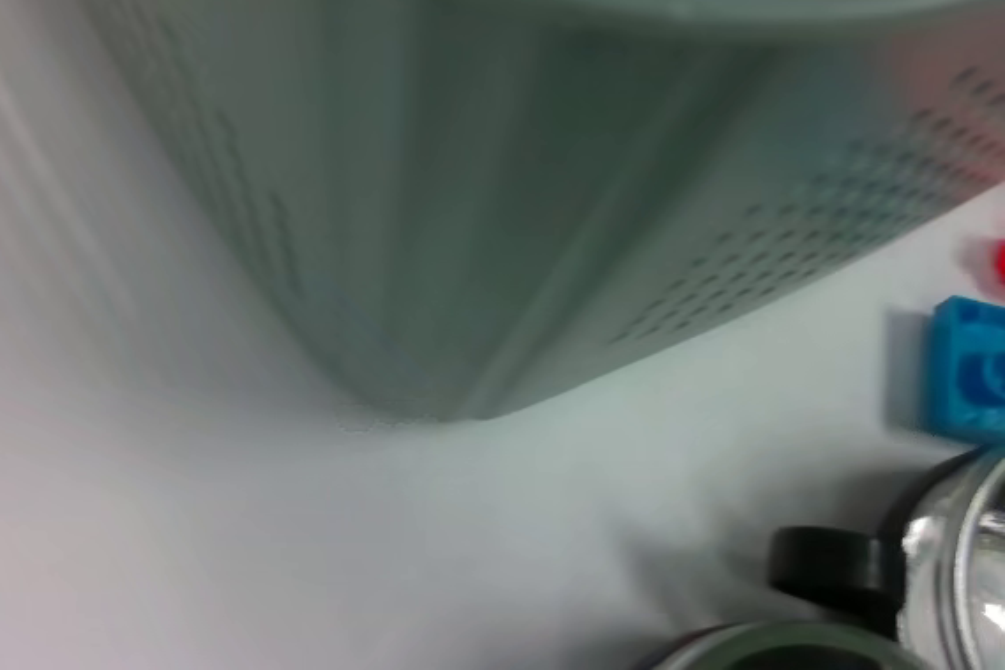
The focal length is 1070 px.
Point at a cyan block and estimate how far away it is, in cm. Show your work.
Location: (963, 409)
Edges: (964, 299), (964, 441)
Size in pixels = 441 - 299 = 142 px
Real size ≈ 3.3 cm
Depth = focal length × real size / size in pixels = 1070 × 3.3 / 142 = 24.9 cm
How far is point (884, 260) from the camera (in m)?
0.270
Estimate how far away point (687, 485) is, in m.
0.244
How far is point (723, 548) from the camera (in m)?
0.240
